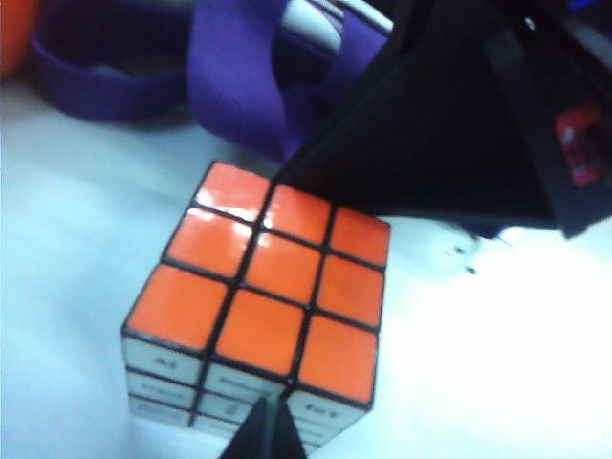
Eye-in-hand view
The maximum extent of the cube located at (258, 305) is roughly 7.6 cm.
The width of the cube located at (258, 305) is 5.4 cm.
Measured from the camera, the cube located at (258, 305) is 9.8 cm away.
